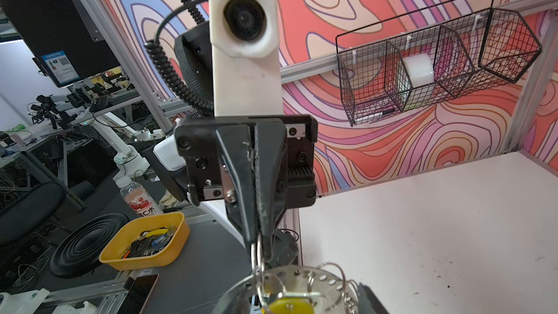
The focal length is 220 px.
> Would the bottle @ (135, 195) be cut away before the middle if you cropped the photo bit by bit from its right side? Answer in JSON.
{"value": "no"}
> The bottle @ (135, 195) sits toward which compass direction, west or east, if this photo was taken with the camera level and looking north? Answer in JSON.
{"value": "west"}
